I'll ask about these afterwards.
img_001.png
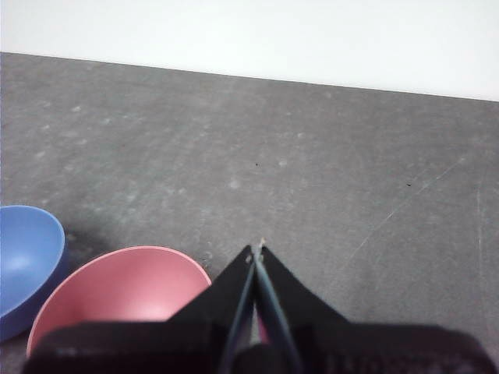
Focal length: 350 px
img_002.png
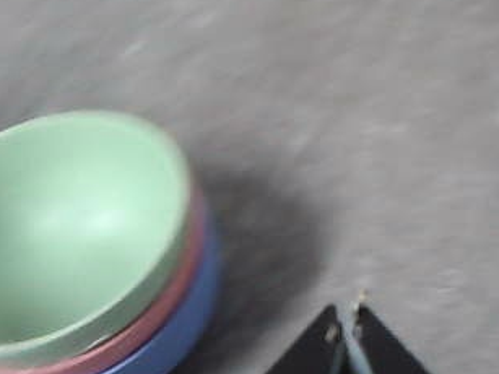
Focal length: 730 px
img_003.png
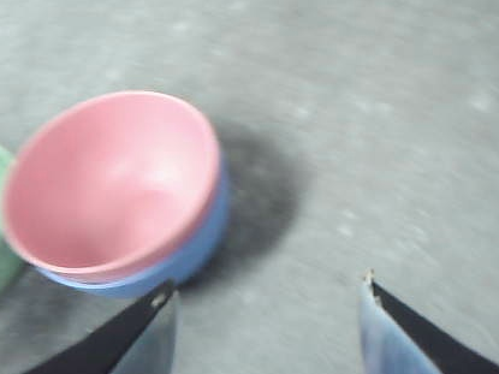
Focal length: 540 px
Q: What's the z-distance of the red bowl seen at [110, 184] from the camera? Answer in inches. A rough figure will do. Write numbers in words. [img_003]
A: seventeen inches
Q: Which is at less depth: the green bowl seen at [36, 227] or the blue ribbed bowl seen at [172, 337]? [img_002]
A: the blue ribbed bowl
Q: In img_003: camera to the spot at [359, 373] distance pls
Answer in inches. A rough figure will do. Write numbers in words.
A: thirteen inches
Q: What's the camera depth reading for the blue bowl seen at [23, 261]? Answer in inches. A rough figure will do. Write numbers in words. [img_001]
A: sixteen inches
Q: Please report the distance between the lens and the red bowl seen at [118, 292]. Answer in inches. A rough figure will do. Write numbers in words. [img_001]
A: fourteen inches
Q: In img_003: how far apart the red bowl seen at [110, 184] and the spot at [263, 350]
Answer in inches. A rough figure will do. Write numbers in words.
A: seven inches
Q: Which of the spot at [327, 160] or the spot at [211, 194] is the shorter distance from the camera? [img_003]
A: the spot at [211, 194]
